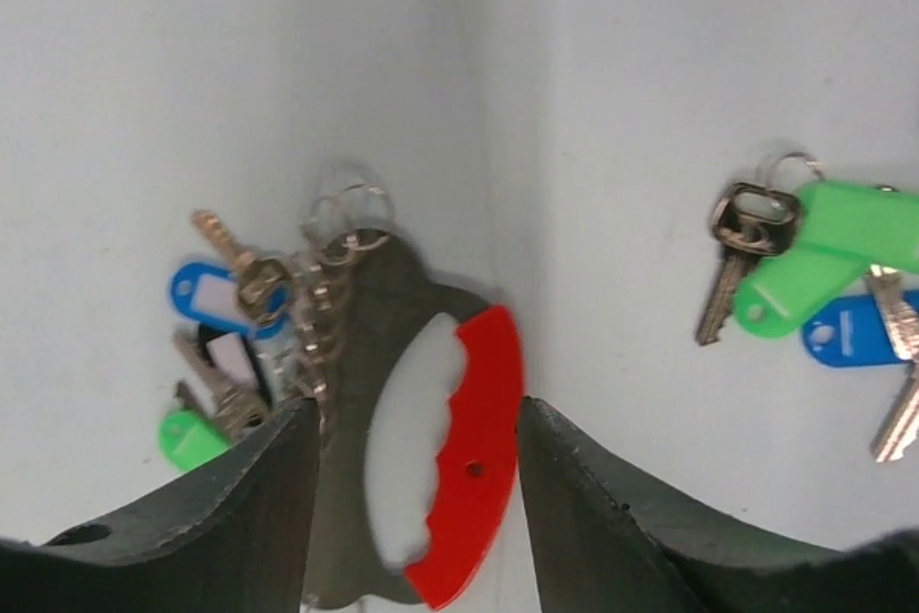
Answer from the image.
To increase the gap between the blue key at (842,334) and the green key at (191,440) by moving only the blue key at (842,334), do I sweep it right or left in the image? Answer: Right
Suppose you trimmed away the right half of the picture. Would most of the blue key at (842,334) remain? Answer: No
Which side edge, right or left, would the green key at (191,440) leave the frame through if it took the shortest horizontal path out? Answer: Left
